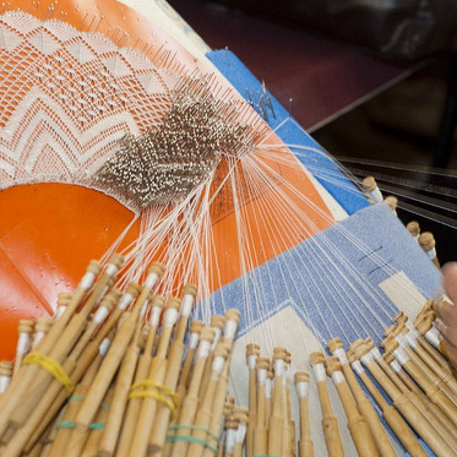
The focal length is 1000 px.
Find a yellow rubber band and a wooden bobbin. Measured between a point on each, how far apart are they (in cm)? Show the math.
Yellow rubber band: pixel (50, 369), depth ≈ 50.9 cm
Wooden bobbin: pixel (31, 371), depth ≈ 50.6 cm
Offset in the image plane ≈ 0.9 cm
Depth offset = 50.9 − 50.6 = 0.3 cm
Total distance = √(offset in the image plane² + depth offset²) = √(0.9² + 0.3²) = 0.9 cm
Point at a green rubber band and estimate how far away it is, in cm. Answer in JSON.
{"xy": [191, 440], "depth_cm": 50.7}
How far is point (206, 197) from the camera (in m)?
0.648
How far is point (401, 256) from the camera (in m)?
0.651
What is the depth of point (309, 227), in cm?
65.6
